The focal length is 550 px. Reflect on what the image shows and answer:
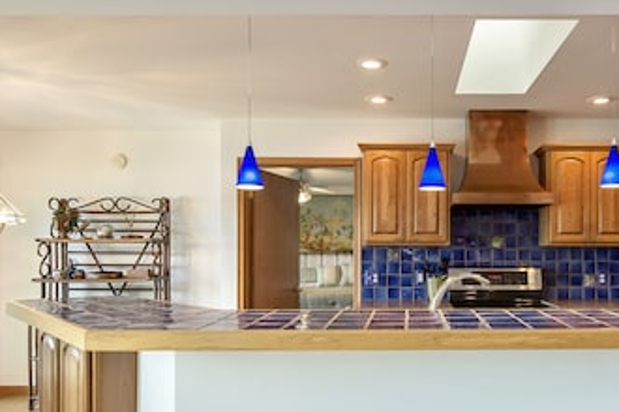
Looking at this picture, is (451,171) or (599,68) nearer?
(599,68)

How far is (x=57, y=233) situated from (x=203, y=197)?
1.21 m

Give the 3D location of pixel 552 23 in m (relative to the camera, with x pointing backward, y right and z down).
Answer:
(-2.86, 1.30, -0.98)

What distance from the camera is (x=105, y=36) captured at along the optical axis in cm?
309

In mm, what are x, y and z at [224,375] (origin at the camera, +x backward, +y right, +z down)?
(-1711, -248, 518)

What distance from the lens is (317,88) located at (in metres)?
3.71

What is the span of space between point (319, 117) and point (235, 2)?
97.6 inches

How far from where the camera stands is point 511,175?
12.8 feet

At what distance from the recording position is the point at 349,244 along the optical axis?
19.5ft

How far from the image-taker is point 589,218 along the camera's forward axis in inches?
152

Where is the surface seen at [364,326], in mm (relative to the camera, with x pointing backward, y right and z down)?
(-1564, 163, 349)

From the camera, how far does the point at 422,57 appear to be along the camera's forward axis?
3.03 meters

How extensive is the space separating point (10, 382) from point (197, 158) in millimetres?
2618

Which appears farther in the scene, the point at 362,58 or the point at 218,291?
the point at 218,291

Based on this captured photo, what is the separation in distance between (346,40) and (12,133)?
12.3ft

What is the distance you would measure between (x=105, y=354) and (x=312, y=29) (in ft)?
5.66

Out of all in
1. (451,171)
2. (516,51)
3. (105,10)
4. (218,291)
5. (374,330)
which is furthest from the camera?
(218,291)

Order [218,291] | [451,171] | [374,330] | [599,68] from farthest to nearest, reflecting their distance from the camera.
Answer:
[218,291] > [451,171] > [599,68] > [374,330]

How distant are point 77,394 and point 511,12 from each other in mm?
1958

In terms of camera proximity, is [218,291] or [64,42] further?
[218,291]

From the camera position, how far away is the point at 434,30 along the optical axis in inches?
105

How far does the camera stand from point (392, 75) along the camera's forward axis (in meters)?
3.37

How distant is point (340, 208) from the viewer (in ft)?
19.5
